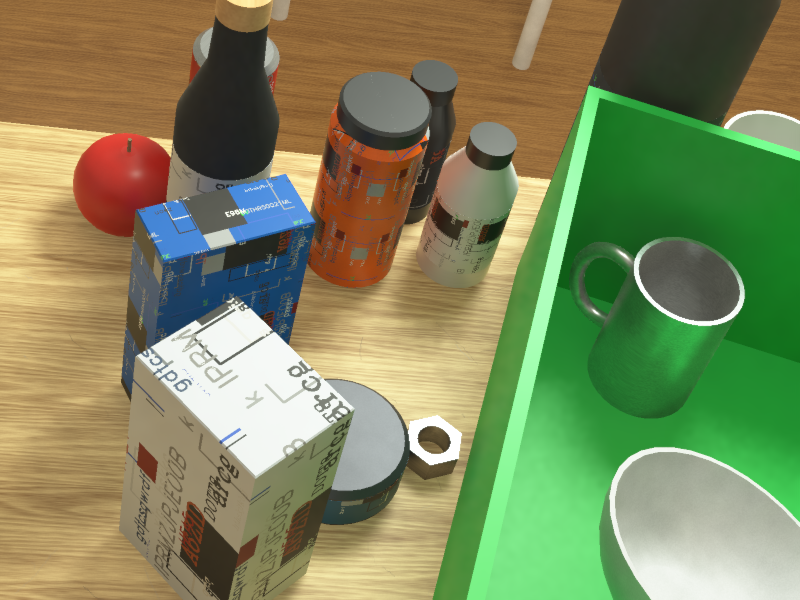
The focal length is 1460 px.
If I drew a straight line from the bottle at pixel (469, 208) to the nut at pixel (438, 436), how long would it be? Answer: Just about 146 mm.
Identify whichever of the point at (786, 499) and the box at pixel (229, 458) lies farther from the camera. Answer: The point at (786, 499).
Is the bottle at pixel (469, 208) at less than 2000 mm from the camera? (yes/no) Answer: Yes.
